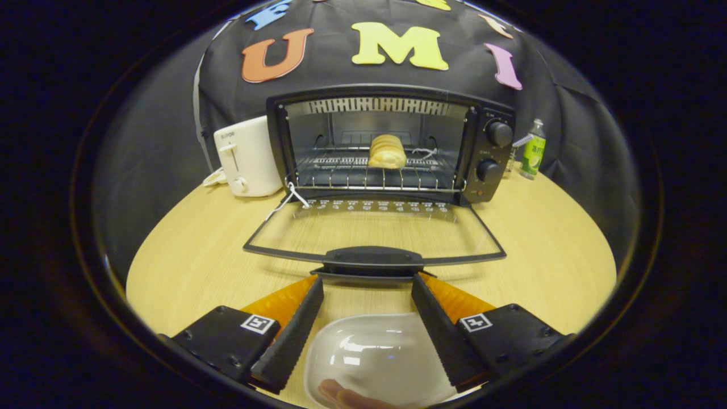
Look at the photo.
Query: How far away does the toaster oven seen at (392,145) sit from the point where this was shot?
Options: 0.339m | 0.225m
Result: 0.225m
Query: Does the door handle seen at (372,258) or point (505,199) sit farther from the camera?
Options: the door handle seen at (372,258) | point (505,199)
Result: point (505,199)
Query: depth from camera for point (274,253)
Options: 0.139m | 0.068m | 0.287m
Result: 0.139m
Query: From the toaster oven seen at (392,145), how far is the door handle seen at (372,258)?
Options: 1.059m | 0.573m | 0.168m | 0.310m
Result: 0.168m
Query: Distance between point (505,199) and point (268,106) please
Options: 1.678m | 0.832m | 3.387m | 0.412m
Result: 0.412m
Query: Is point (268,106) or point (411,182) the nearer one?
Options: point (268,106) | point (411,182)
Result: point (268,106)
